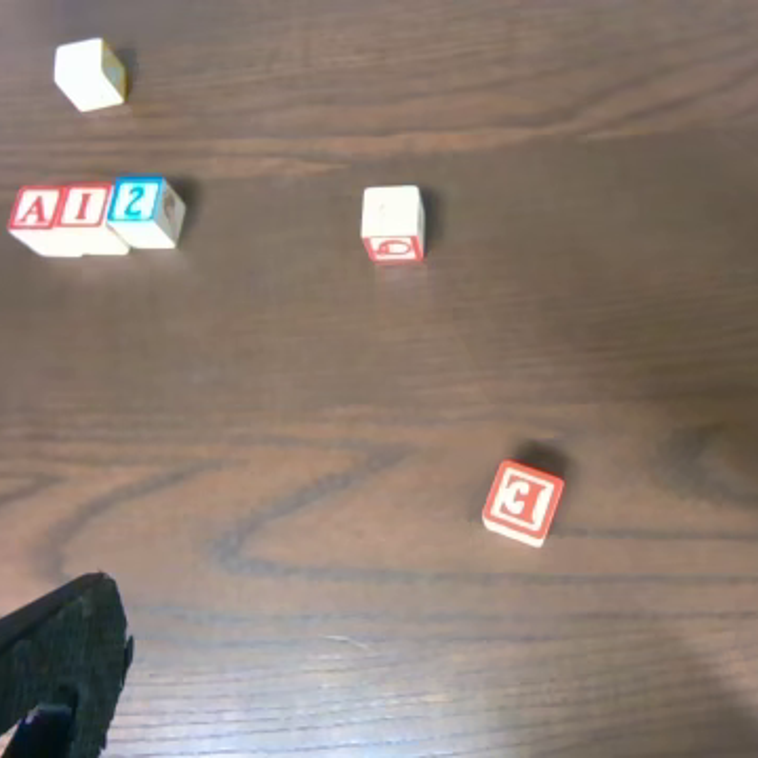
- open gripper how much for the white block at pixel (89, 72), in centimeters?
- 4.2 centimeters
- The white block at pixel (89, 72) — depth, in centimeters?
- 42.6 centimeters
